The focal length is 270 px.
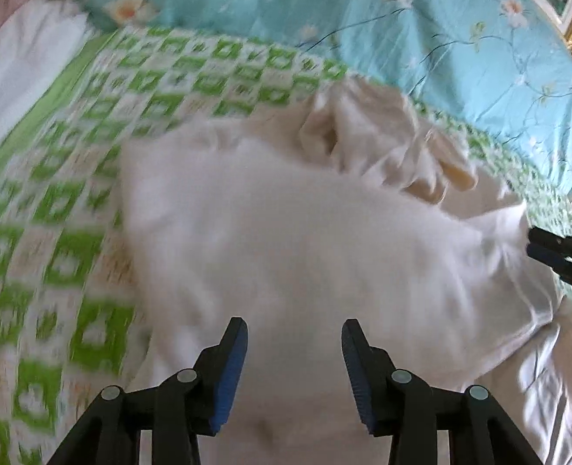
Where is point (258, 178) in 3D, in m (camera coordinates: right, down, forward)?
(-0.021, -0.041, 0.201)

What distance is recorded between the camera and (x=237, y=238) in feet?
0.565

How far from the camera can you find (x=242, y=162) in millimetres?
204

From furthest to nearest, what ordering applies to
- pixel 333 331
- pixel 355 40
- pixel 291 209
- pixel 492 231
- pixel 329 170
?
pixel 355 40 > pixel 492 231 > pixel 329 170 > pixel 291 209 > pixel 333 331

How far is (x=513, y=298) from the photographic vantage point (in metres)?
0.230

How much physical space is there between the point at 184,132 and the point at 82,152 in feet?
0.361

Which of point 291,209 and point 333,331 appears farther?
point 291,209

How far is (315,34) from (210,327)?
1.415 ft

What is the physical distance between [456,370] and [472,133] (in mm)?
443

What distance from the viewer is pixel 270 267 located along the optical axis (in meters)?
0.171

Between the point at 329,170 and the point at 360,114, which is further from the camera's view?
the point at 360,114

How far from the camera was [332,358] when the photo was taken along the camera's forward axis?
0.499ft

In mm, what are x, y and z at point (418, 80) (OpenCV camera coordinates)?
(229, -276, 382)

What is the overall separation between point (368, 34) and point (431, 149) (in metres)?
0.242

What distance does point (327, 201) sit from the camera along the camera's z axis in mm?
209

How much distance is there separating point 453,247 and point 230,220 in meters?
0.215

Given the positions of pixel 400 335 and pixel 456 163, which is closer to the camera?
pixel 400 335

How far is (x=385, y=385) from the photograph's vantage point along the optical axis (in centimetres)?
6.8

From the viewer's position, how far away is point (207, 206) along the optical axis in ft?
0.578

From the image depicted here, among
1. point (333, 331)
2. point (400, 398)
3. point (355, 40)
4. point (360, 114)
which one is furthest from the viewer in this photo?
point (355, 40)

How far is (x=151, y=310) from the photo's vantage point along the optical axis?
0.133 meters

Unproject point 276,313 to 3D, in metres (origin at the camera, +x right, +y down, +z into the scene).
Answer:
(-0.006, 0.049, 0.158)

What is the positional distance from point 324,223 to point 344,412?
13.2cm
